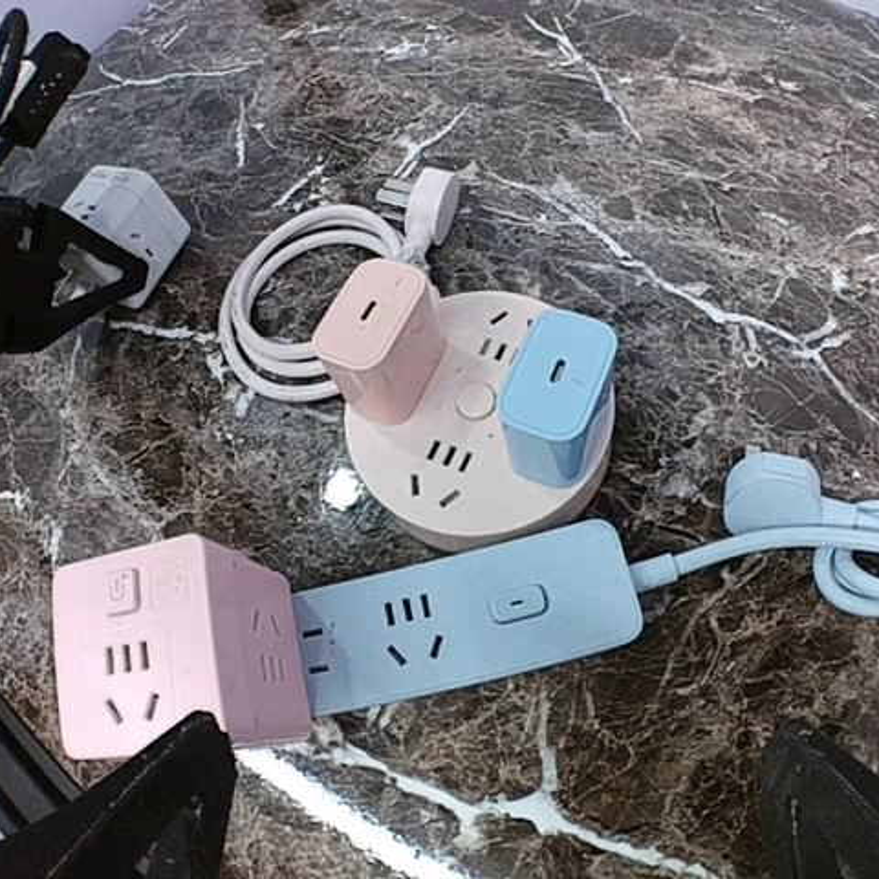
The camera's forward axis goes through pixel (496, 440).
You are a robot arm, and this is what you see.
(1) What is the position of the grey-blue power strip expressed in the camera frame? Axes: x right, y down, z forward. Answer in mm.
Solution: (13, 52, 197)
(2) What are the components, in mm, of the vector that starts at the fingertips and ends at the power button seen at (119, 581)? Use camera axes x right, y down, z forward.
Solution: (-105, -13, 57)
